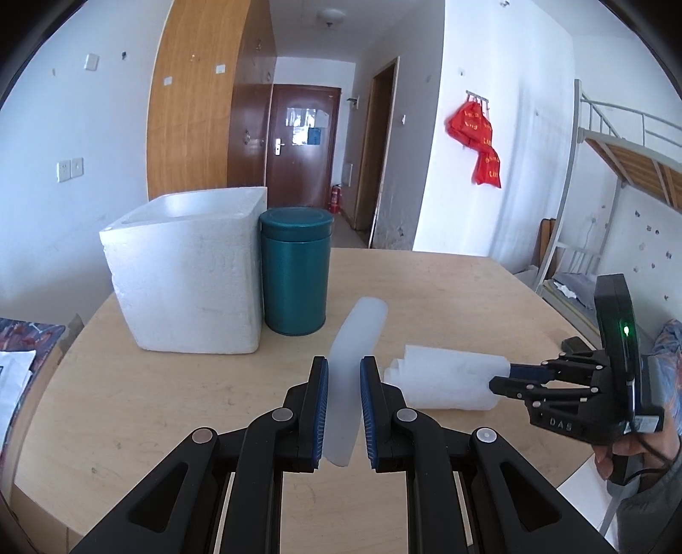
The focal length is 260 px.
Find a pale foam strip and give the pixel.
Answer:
(354, 362)

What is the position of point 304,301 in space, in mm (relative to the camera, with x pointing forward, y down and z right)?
(287, 5, -42)

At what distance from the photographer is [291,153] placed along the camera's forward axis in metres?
3.475

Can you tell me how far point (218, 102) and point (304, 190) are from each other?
2779 mm

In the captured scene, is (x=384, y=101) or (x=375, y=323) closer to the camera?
(x=375, y=323)

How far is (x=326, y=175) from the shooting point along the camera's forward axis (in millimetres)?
3755

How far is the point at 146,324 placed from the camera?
218 millimetres

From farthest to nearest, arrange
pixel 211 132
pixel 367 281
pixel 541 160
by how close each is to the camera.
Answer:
pixel 541 160 > pixel 211 132 > pixel 367 281

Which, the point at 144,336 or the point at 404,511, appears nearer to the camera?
the point at 404,511

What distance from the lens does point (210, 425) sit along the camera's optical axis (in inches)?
7.71

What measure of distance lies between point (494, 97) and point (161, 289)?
6.839ft

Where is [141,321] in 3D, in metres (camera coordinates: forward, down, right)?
(0.214, 0.025, -0.209)

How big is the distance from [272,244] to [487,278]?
517 mm

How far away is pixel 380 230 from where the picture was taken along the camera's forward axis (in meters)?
2.310

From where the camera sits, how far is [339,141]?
11.476 ft

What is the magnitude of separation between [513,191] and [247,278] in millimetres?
2136

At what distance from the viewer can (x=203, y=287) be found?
0.212m

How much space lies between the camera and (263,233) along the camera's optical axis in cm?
25.0
